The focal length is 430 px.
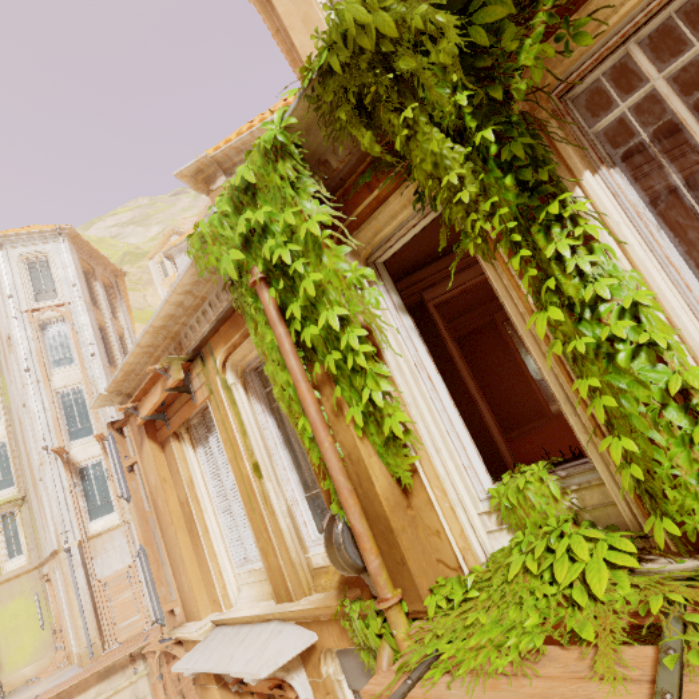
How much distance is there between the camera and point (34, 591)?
22892mm

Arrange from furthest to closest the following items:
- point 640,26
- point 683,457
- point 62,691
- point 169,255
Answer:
1. point 169,255
2. point 62,691
3. point 640,26
4. point 683,457

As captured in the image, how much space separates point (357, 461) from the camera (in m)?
4.23

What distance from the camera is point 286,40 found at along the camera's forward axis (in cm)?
1134

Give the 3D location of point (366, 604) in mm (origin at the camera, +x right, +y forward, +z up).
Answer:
(182, 4295, -2471)

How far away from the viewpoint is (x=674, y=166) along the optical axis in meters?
6.47

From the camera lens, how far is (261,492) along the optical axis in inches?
245

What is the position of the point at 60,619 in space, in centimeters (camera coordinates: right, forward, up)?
(-1330, 2127, -1244)

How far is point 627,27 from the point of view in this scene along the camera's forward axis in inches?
106

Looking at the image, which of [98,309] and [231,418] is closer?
[231,418]

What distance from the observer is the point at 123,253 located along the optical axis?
59.9 m

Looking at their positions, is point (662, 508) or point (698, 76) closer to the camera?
point (662, 508)

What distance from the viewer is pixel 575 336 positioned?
2870mm

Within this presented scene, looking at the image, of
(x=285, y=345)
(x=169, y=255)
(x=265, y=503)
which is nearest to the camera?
(x=285, y=345)

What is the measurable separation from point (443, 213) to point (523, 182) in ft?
2.34

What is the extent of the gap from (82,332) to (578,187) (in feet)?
83.2

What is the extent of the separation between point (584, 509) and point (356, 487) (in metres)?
2.02

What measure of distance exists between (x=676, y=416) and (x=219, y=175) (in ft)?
30.9

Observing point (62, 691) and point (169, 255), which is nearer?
point (62, 691)

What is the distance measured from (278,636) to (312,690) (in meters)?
0.85

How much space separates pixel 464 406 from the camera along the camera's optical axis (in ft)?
23.5

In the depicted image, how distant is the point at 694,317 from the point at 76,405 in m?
25.3

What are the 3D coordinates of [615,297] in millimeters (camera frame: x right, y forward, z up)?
(1755, 2711, 346)
